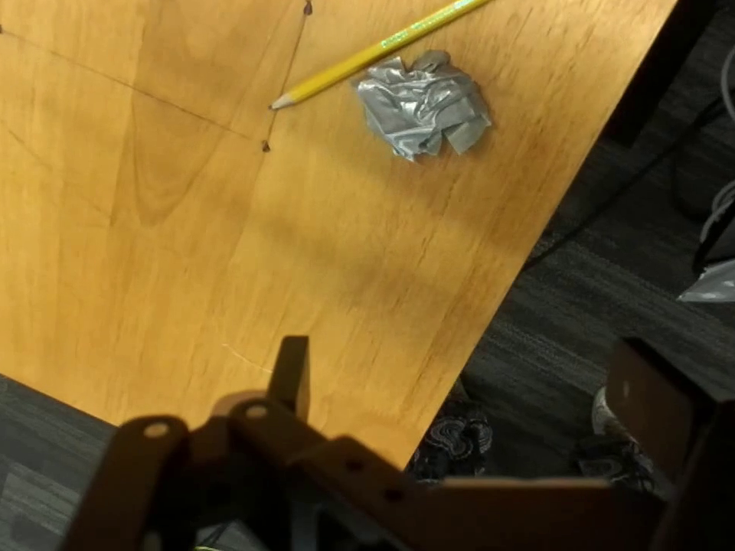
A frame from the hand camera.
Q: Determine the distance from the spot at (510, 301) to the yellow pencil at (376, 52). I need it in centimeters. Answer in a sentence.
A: I get 104.9 cm.
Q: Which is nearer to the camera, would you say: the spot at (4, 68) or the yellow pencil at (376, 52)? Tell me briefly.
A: The yellow pencil at (376, 52), by the look of it.
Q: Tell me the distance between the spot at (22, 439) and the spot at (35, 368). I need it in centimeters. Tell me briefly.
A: Approximately 159.4 cm.
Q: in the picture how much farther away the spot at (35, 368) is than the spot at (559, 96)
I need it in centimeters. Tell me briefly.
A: Roughly 12.6 cm.
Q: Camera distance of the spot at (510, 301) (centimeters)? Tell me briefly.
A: 124.4 cm, roughly.
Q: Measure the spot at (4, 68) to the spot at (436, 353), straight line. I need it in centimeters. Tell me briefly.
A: 28.0 cm or so.
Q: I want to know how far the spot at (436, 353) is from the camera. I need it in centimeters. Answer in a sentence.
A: Its depth is about 31.4 cm.
